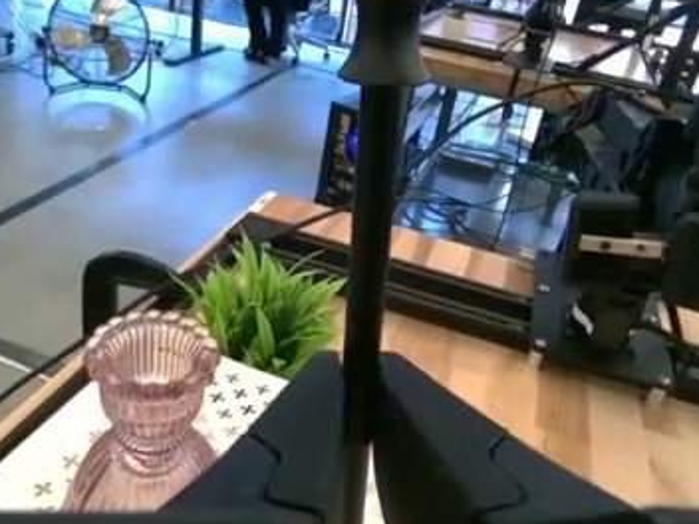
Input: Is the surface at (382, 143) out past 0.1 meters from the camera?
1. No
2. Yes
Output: 1
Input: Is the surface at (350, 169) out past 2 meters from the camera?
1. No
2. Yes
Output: 2
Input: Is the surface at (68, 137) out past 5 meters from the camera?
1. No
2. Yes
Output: 1
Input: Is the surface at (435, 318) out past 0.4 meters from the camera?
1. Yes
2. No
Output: 1
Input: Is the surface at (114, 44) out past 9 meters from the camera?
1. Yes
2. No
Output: 2
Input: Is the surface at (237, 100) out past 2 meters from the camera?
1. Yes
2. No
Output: 1
